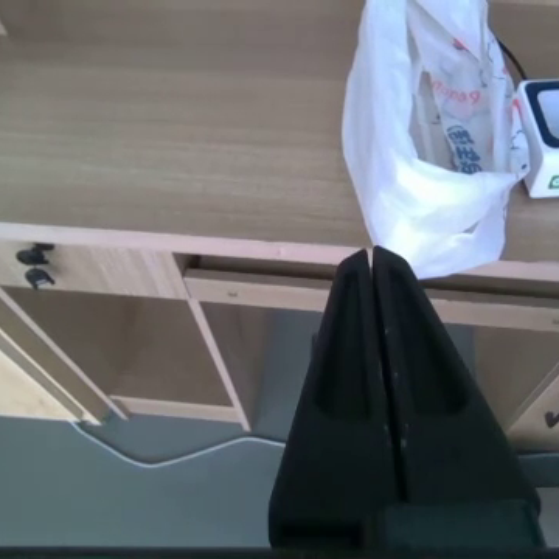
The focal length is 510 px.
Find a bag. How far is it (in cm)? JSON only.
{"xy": [432, 132], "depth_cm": 58.4}
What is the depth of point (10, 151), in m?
0.582
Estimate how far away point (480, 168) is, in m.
0.544
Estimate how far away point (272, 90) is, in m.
0.644
